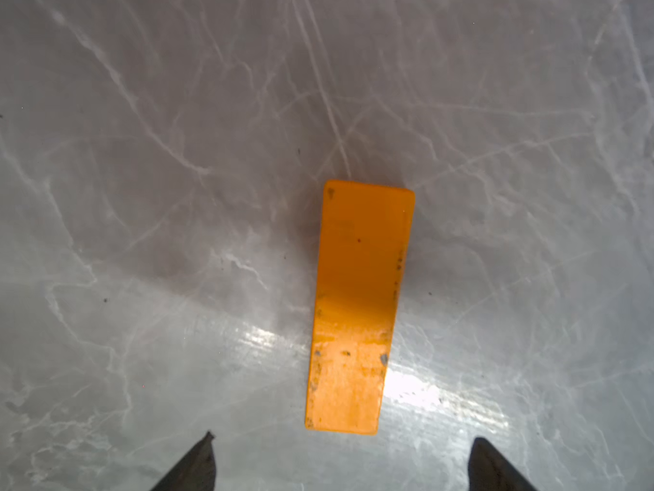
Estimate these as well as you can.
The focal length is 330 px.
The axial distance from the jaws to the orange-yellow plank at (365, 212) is 3.6 centimeters.
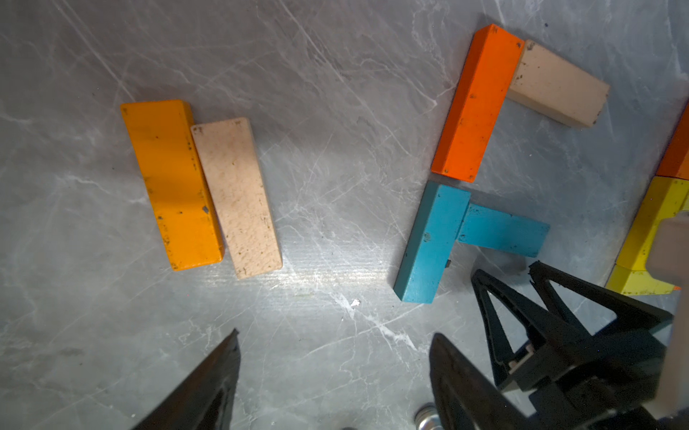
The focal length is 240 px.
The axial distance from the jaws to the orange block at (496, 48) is 11.7 centimeters.
